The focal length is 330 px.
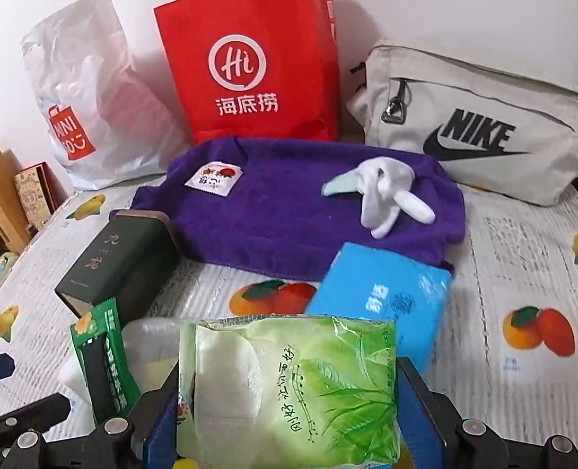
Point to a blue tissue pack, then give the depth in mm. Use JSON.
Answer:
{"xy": [387, 301], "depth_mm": 198}

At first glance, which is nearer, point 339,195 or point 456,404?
point 456,404

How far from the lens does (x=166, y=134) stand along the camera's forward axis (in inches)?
19.21

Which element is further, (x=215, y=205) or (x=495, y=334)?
(x=215, y=205)

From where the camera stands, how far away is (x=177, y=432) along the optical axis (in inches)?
3.22

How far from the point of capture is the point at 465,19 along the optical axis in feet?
1.253

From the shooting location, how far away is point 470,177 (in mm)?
371

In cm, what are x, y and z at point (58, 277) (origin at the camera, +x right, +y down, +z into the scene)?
(-31.0, 4.8, 35.7)

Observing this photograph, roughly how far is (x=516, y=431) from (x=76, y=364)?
35.1cm

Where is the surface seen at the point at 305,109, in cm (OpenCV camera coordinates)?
(2.2, -17.1, 42.1)

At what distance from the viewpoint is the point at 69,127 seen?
15.84 inches

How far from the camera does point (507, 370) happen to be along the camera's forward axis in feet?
0.649

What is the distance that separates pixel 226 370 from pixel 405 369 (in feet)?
0.191

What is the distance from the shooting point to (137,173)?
19.06 inches

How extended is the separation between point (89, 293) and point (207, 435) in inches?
8.50

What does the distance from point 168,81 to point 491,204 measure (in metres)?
0.568

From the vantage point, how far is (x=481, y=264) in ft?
0.928

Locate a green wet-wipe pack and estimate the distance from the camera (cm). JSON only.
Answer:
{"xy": [294, 394], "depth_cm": 9.1}

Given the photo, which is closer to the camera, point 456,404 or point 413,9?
point 456,404
